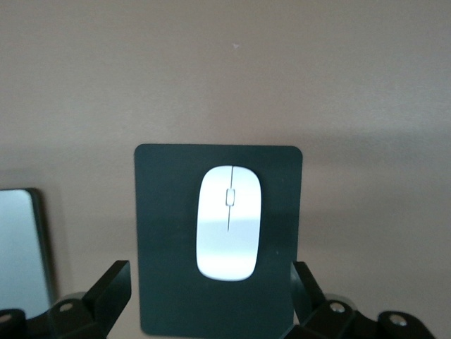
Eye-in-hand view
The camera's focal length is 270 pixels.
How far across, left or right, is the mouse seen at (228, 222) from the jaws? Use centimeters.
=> right by 1.1 centimeters
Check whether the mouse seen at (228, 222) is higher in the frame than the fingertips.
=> yes
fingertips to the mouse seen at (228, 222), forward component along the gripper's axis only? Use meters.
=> 0.087 meters
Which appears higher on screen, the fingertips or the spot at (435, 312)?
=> the fingertips
